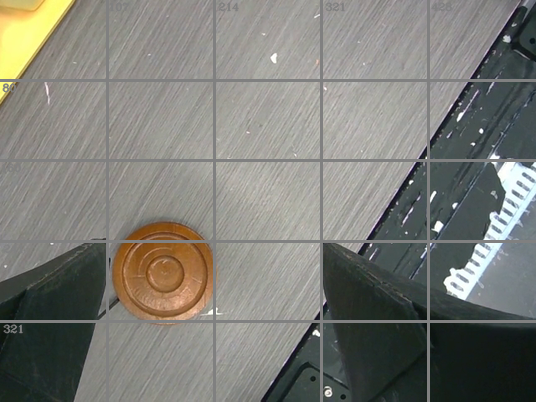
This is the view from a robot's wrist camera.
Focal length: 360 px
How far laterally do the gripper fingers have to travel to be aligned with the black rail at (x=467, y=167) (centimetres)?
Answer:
Right: 27.6 cm.
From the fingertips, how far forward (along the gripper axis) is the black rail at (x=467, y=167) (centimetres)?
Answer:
20.1 cm.
